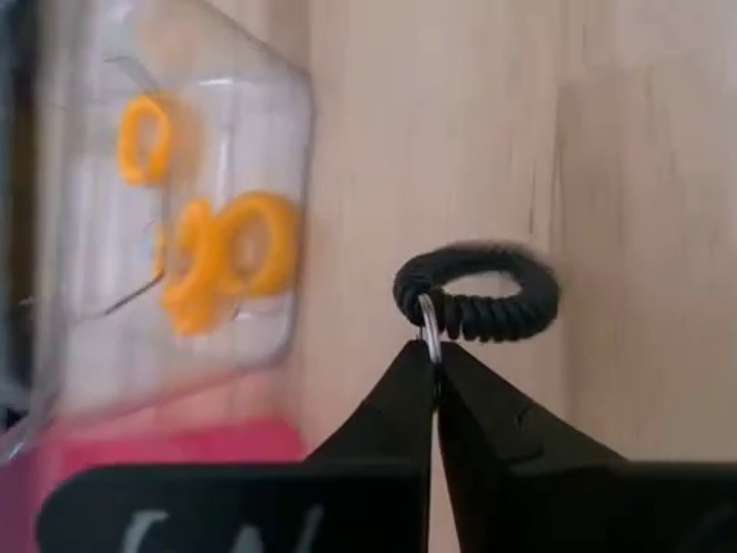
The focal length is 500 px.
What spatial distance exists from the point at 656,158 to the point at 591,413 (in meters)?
0.083

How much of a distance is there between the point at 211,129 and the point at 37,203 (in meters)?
0.184

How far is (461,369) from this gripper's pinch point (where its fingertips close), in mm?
21

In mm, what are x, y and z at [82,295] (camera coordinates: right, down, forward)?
(-193, 13, 342)

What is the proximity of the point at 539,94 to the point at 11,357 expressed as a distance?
0.407 metres

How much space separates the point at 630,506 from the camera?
0.035 meters

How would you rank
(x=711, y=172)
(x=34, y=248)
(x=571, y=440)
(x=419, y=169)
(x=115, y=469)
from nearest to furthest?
(x=115, y=469) → (x=571, y=440) → (x=711, y=172) → (x=419, y=169) → (x=34, y=248)

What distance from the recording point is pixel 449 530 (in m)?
0.183

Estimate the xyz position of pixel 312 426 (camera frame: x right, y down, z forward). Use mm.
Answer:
(-25, 67, 223)

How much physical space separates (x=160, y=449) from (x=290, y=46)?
22.9 centimetres

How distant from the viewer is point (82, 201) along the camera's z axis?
34.8cm

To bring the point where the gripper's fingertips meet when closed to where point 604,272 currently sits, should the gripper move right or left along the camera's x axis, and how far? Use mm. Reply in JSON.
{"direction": "right", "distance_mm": 61}

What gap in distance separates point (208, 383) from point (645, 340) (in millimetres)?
209

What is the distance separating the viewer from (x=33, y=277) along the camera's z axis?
1.231 ft

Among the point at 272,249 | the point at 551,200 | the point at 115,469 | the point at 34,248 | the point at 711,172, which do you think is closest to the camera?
the point at 115,469

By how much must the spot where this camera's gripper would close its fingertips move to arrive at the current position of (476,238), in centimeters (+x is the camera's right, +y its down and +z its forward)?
(2.5, -3.4, 7.3)

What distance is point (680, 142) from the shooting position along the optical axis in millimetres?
145

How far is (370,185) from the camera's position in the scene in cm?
21.2

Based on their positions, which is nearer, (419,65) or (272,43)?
(419,65)

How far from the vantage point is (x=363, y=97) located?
0.713 ft

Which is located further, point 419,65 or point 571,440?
point 419,65

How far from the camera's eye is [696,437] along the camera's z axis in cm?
14.0

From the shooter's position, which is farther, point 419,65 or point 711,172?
point 419,65

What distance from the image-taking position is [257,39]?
10.14 inches

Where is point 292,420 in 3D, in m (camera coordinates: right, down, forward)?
(-0.035, 0.066, 0.230)

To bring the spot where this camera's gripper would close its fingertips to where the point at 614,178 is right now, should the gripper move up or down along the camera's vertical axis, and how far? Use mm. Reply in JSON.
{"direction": "up", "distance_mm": 51}

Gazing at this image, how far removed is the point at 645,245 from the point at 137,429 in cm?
28.8
